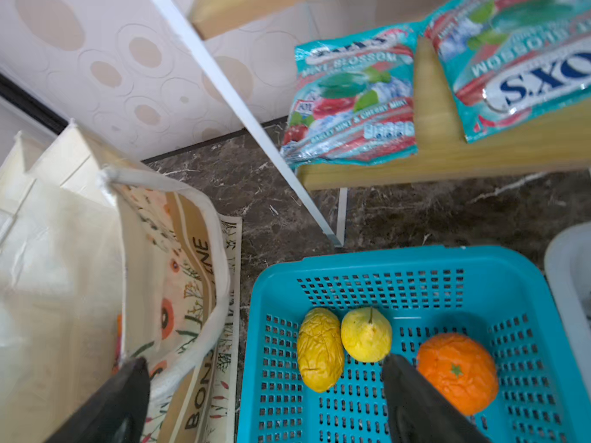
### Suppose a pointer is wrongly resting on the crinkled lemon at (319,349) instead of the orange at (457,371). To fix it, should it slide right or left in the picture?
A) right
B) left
A)

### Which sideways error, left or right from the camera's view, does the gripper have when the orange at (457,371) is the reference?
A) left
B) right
A)

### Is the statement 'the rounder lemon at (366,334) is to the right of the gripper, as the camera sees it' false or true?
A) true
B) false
A)

